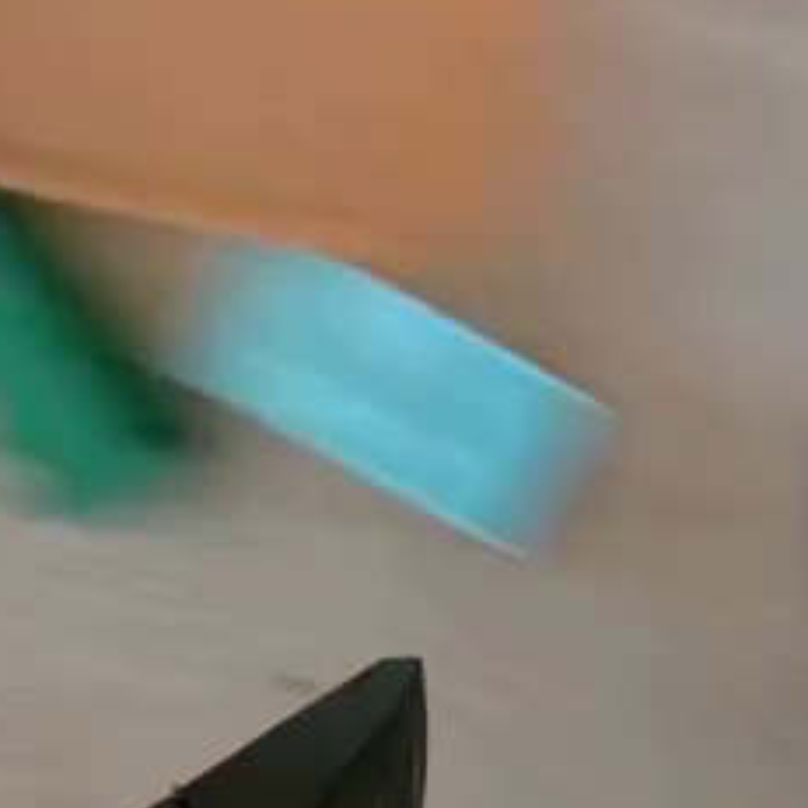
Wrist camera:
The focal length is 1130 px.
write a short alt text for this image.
blurry close-up of colourful shapes above a pale surface, with a dark pointed tip at the bottom.
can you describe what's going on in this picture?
it's a blurry close-up of a few brightly coloured things over a plain greyish-beige surface. there's a big orange shape at the top, a light blue block-like piece in the middle and something green on the left. a dark pointed tip pokes in from the bottom.
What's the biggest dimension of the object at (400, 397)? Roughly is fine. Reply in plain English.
End to end, the object at (400, 397) spans about 84 millimetres.
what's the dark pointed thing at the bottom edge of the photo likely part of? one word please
gripper
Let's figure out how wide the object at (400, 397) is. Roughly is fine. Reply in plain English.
The real-world width of the object at (400, 397) is close to 33 millimetres.
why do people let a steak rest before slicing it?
resting helps the meat hold on to its juices so less runs out when you cut it.
